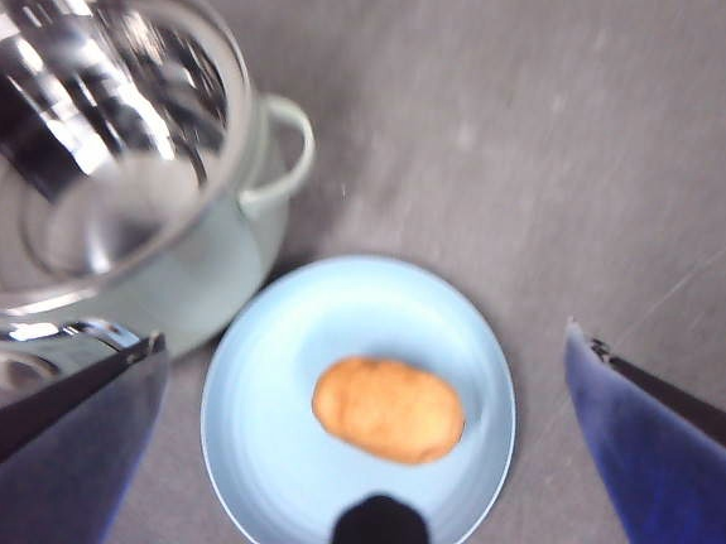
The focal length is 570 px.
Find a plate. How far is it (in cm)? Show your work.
Position in the image: (283, 477)
Opposite edges: (202, 400), (514, 400)
Size in the image = 514 - 202 = 312 px
Physical size: about 20.1 cm
Depth = focal length * physical size / size in the image = 570 * 20.1 / 312 = 36.7 cm
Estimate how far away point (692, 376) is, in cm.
38.8
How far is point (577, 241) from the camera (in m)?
0.436
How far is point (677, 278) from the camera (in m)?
0.419
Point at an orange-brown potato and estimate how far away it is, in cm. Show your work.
Position in the image: (390, 408)
Opposite edges: (318, 382), (460, 435)
Size in the image = sqrt((460 - 318)^2 + (435 - 382)^2) = 152 px
Physical size: about 9.0 cm
Depth = focal length * physical size / size in the image = 570 * 9.0 / 152 = 33.8 cm
